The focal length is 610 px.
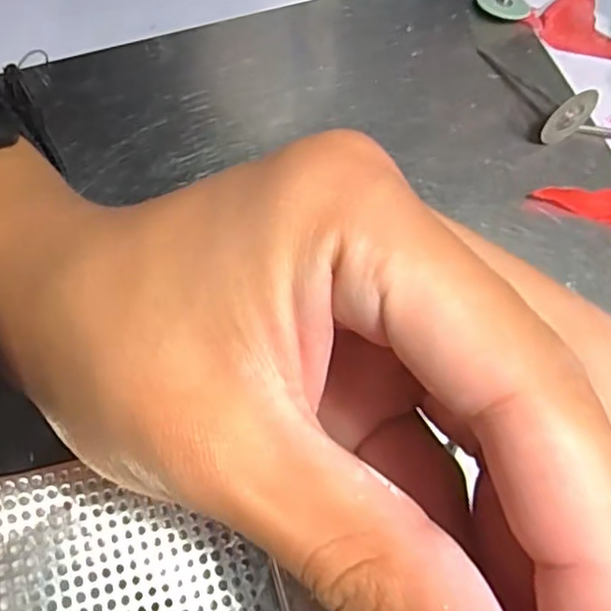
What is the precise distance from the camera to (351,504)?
0.104 metres

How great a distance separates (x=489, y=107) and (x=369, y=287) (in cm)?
15.7

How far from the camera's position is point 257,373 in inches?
4.31

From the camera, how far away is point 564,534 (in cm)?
8.8

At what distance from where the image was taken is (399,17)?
23.8 centimetres

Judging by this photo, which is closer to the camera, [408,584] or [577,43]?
[408,584]

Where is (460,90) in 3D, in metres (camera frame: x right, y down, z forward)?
(0.056, -0.080, 0.230)

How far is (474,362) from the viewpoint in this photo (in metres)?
0.094

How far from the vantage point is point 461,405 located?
9.7cm

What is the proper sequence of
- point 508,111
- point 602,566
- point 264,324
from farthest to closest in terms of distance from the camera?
point 508,111, point 264,324, point 602,566

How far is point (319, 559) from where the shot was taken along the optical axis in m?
0.102

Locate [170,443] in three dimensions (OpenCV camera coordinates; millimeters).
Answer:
(-24, 23, 107)

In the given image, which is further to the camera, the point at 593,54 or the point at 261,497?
the point at 593,54

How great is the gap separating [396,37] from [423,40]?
0.034ft

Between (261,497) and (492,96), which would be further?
(492,96)

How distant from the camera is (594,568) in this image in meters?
0.087

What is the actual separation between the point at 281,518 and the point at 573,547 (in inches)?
1.61

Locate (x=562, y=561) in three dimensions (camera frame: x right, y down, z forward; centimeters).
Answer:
(3.2, 3.2, 8.9)

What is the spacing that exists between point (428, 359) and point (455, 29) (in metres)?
0.188

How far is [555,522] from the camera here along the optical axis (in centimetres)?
8.9

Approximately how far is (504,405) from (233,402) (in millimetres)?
43

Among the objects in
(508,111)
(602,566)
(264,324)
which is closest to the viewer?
(602,566)
